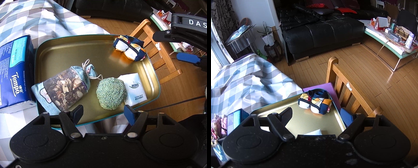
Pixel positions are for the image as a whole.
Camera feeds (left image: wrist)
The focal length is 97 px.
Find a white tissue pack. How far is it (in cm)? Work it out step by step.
Position in the image: (135, 89)
Edges: (126, 74), (137, 104)
Apparent size = √((137 − 126)² + (104 − 74)²) = 32 px
Physical size ≈ 7.3 cm
Depth = focal length × physical size ÷ apparent size = 97 × 7.3 ÷ 32 = 22.1 cm
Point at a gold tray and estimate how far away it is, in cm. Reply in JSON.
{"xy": [67, 54], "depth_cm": 22.3}
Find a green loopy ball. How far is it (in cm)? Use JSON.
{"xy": [111, 91], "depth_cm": 17.9}
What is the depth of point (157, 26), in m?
0.957
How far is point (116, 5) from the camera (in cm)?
74.7
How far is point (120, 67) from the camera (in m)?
0.260
